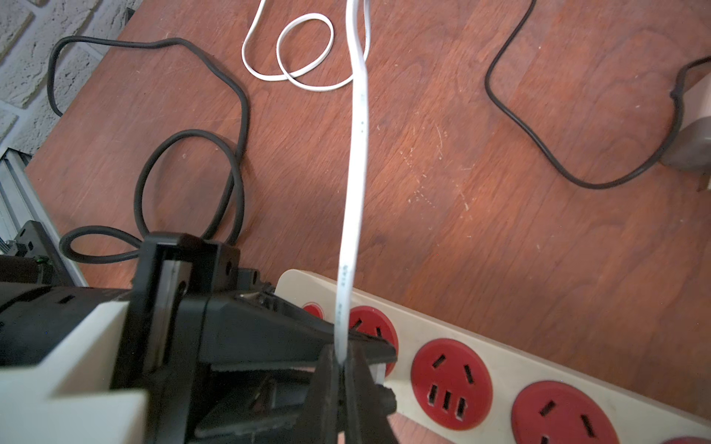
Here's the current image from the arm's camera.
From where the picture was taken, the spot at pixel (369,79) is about 21.0cm away.
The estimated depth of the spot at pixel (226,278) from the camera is 12.1cm.
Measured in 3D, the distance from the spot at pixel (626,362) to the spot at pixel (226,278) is 19.9cm.
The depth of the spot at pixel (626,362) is 12.1cm.
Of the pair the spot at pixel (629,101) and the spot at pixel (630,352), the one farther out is the spot at pixel (629,101).
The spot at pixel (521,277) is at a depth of 14.3cm.
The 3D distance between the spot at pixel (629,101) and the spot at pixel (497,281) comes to 12.8cm.
